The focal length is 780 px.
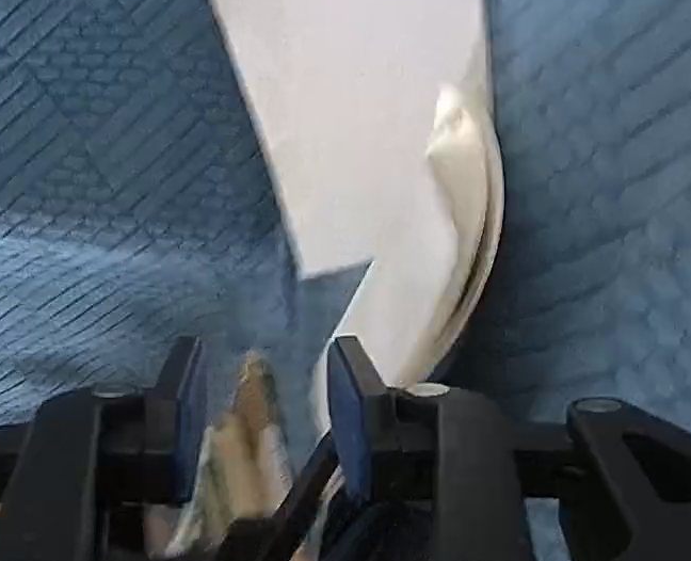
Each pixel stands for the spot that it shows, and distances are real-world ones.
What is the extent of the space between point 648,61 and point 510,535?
0.159m

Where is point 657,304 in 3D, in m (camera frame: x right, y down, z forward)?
(0.078, 0.008, 0.189)

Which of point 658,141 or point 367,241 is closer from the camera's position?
point 658,141

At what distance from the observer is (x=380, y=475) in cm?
9.7

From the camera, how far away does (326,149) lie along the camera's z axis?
378 mm

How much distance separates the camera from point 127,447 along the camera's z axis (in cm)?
9.1

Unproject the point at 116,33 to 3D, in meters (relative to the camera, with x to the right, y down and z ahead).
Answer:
(-0.114, -0.123, 0.371)

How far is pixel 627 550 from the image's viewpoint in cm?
6.4

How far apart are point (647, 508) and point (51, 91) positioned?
0.373m

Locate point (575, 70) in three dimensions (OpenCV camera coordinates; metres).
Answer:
(0.068, -0.059, 0.218)

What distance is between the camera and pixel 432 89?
0.288 metres

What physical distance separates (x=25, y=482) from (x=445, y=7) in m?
0.251

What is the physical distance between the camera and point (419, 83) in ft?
0.973

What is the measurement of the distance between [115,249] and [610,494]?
40.4cm

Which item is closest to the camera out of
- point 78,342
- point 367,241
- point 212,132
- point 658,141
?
point 658,141

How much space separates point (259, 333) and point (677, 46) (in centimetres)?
33.3

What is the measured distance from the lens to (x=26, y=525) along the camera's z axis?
67mm

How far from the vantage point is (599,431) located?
0.297ft

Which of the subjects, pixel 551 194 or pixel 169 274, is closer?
pixel 551 194

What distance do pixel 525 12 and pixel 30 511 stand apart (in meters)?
0.218

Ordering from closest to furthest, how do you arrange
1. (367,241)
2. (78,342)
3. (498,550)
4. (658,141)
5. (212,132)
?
(498,550)
(658,141)
(367,241)
(212,132)
(78,342)

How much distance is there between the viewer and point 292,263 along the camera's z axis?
0.428 meters

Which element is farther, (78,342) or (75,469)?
(78,342)
